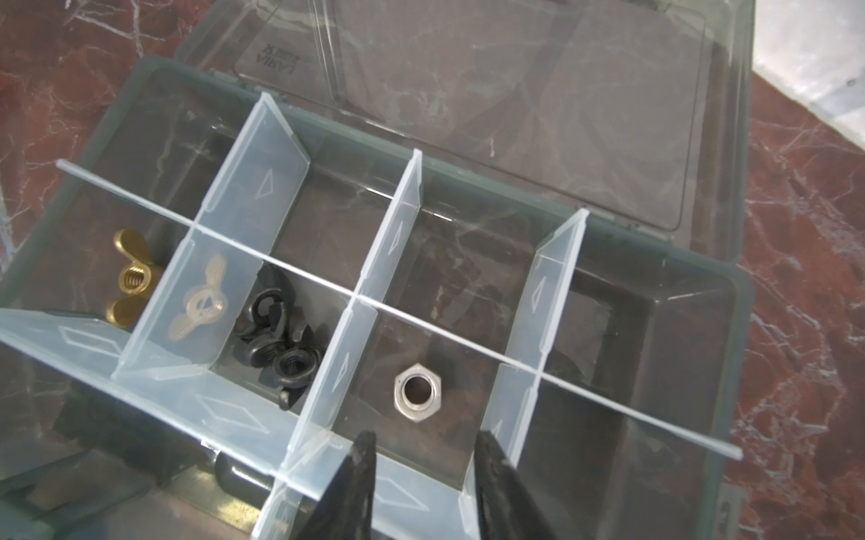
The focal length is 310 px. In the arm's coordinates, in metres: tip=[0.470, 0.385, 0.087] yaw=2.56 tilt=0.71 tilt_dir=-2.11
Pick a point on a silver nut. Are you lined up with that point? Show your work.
Silver nut: at (417, 388)
Where the gripper would land if lowered vertically: (422, 412)
Error right in the picture ≈ -0.003 m
Error up in the picture ≈ 0.010 m
Picture right, in the arm's axes = (cos(yaw), sin(yaw)) = (cos(2.56), sin(2.56)) = (-0.836, 0.549)
Picture up, in the arm's axes = (-sin(yaw), cos(yaw)) = (-0.549, -0.836)
Move = error right × picture right + error up × picture up = -0.003 × (-0.836, 0.549) + 0.010 × (-0.549, -0.836) = (-0.003, -0.010) m
Goal = tip + move = (0.470, 0.385) + (-0.003, -0.010) = (0.467, 0.375) m
Distance to move = √((-0.003)² + (-0.010)²) = 0.010 m
Lined up (within 0.02 m)? 0.010 < 0.02, so yes
